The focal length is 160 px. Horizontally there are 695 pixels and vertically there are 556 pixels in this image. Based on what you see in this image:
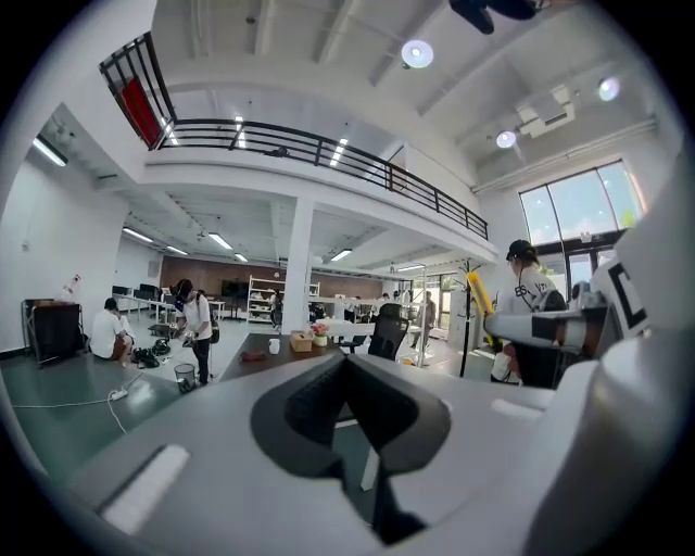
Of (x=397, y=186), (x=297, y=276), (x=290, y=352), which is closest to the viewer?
(x=290, y=352)

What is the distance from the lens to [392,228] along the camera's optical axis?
2.407 m

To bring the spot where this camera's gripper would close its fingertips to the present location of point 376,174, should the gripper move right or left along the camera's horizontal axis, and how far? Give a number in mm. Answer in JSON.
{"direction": "right", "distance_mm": 526}

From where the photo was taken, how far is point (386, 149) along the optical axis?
3733mm

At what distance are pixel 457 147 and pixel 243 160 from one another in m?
5.571

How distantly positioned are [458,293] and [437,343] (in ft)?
5.482

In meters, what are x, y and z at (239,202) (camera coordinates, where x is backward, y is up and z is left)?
(-2.201, 1.199, 1.642)

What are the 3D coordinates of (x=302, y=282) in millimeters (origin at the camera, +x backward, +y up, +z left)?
(-1718, -52, 438)

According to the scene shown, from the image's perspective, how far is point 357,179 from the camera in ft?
6.309

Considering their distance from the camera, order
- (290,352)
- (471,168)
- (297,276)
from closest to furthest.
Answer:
(290,352) → (297,276) → (471,168)

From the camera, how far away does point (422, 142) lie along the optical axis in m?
3.047

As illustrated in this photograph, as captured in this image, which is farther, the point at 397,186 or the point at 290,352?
the point at 397,186

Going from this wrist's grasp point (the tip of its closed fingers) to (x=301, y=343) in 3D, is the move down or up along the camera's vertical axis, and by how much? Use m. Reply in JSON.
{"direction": "down", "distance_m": 0.421}

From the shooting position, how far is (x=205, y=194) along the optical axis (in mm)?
1897

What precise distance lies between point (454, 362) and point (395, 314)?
2.459m

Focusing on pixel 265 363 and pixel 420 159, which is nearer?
pixel 265 363

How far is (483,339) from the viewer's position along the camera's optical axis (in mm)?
3658

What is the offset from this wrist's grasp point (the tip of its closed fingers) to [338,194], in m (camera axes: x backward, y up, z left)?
(-1.797, 1.092, 0.071)

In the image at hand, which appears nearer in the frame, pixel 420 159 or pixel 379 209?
pixel 379 209

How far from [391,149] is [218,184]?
414.1 cm

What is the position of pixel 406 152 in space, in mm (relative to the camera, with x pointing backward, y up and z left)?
(-3036, 2853, -1436)

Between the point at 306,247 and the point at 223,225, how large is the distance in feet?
8.782

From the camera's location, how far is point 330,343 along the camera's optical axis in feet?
4.509

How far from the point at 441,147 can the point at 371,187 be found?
11.365ft

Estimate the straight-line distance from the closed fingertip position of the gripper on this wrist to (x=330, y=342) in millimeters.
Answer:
1406

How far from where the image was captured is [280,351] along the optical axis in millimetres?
1070

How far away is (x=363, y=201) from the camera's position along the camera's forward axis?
2032mm
